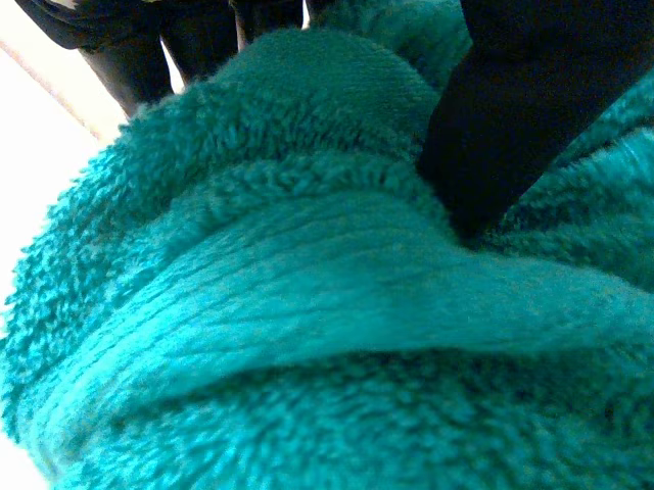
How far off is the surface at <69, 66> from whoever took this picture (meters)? 0.474 m.
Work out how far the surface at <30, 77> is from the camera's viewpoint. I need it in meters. 0.465 m.
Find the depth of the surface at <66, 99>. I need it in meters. 0.477 m.
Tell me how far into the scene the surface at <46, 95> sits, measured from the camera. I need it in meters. 0.471 m.
